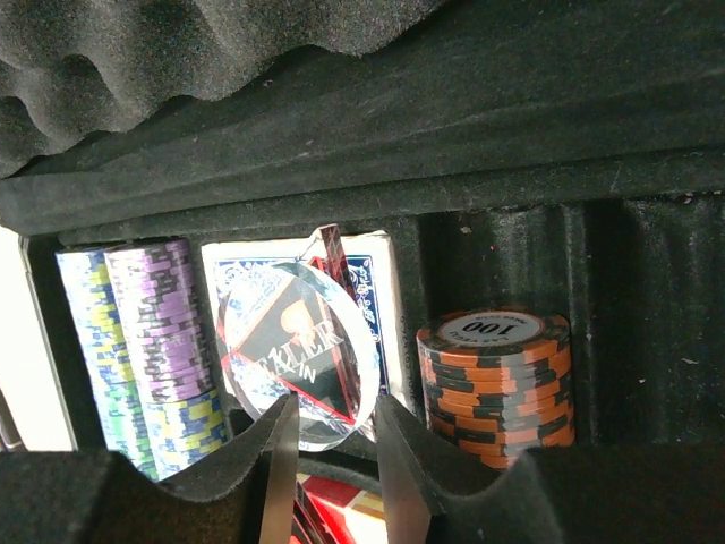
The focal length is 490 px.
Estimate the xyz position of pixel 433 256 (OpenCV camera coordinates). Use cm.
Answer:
(2.1, -0.5, 14.6)

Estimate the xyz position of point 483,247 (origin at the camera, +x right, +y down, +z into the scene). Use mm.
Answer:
(36, -7, 150)

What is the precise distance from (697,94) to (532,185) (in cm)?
3.7

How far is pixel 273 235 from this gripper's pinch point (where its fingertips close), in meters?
0.064

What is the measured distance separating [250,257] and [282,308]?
0.108ft

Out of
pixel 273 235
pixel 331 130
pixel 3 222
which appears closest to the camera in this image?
pixel 331 130

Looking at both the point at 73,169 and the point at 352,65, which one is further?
the point at 73,169

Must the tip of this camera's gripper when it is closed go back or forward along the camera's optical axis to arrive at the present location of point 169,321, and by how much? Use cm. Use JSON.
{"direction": "forward", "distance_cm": 5.7}

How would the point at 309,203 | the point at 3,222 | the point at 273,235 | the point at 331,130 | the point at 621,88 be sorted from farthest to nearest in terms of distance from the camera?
the point at 3,222
the point at 273,235
the point at 309,203
the point at 331,130
the point at 621,88

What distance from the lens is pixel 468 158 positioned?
102 mm

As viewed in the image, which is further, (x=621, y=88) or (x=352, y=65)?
(x=352, y=65)

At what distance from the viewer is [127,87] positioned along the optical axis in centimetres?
13.6

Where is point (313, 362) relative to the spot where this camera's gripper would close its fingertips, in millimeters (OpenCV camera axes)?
(-8, -9, 13)

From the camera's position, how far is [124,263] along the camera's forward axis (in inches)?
7.73

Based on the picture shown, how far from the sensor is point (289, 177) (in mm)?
124

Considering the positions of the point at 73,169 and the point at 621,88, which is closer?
the point at 621,88

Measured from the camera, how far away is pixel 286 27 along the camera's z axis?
0.360 feet

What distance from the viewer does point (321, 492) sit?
191 mm

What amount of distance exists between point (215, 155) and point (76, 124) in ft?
0.254

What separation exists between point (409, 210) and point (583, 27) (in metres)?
0.057

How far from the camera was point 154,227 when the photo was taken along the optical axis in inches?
7.45

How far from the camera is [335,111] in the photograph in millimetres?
106

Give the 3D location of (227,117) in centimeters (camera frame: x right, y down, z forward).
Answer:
(-4.0, -4.6, 14.4)

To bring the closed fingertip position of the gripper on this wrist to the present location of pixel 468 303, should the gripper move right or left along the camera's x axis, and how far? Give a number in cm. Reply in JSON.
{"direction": "right", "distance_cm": 4.0}

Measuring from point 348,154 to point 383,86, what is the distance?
0.016 metres

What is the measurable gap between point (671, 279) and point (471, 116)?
74 millimetres

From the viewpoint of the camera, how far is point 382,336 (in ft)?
0.511
